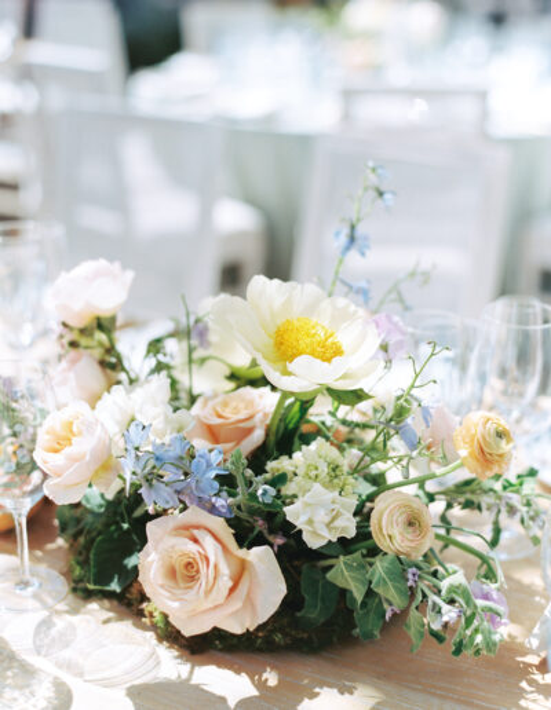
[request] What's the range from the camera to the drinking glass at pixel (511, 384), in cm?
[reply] 116.0 cm
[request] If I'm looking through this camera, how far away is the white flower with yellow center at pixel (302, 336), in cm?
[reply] 91.9 cm
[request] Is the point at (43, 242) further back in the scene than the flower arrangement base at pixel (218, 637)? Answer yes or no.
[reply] yes
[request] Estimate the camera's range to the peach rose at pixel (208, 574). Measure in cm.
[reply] 87.0 cm
